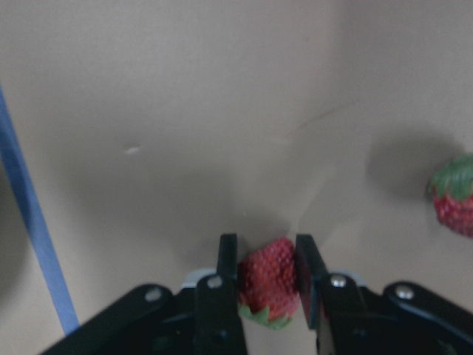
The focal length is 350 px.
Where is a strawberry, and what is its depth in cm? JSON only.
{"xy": [268, 293], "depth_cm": 10.8}
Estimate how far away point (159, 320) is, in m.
0.096
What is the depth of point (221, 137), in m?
0.168
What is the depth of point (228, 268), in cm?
13.1
